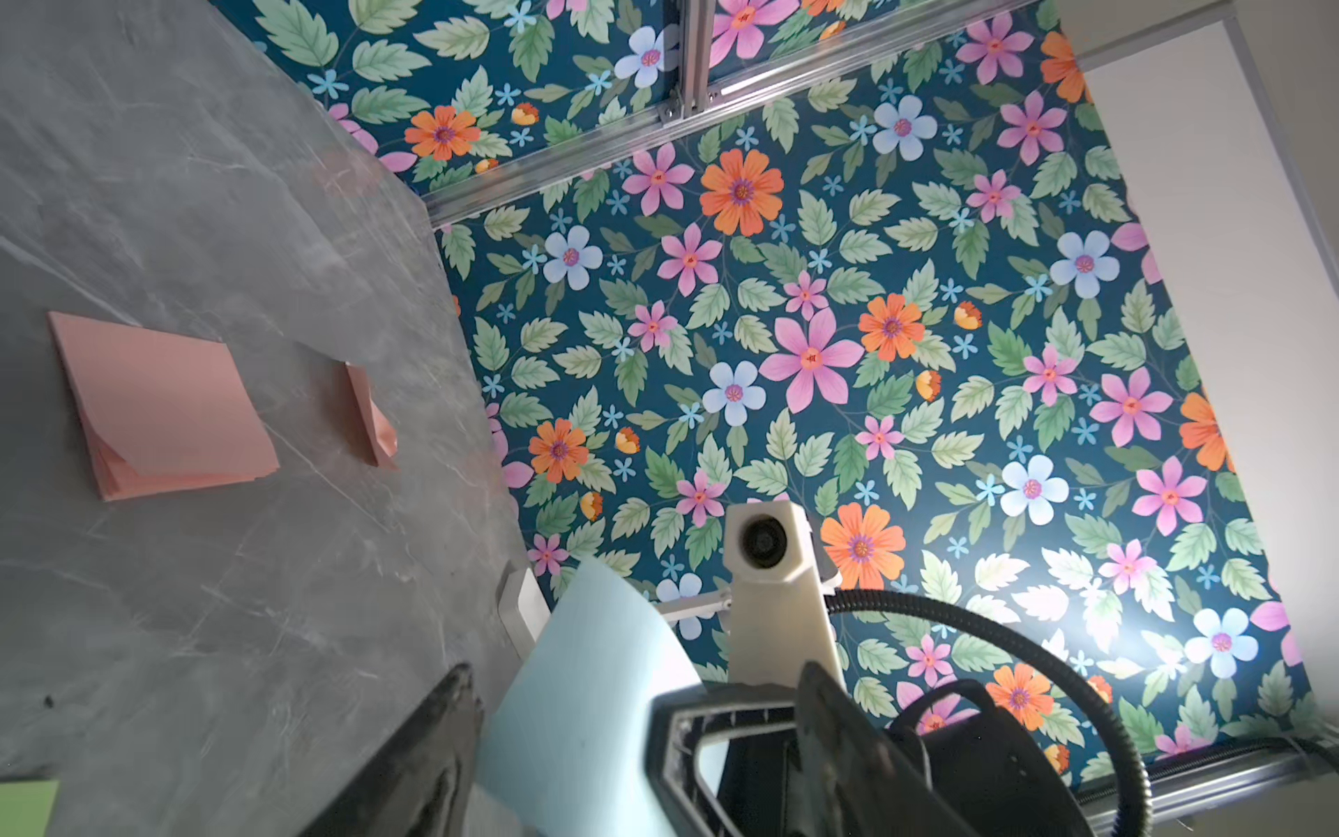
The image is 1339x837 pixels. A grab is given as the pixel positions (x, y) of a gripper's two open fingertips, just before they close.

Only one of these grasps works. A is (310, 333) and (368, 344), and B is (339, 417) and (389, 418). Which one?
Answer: B

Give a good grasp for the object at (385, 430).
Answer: [[347, 448], [399, 440]]

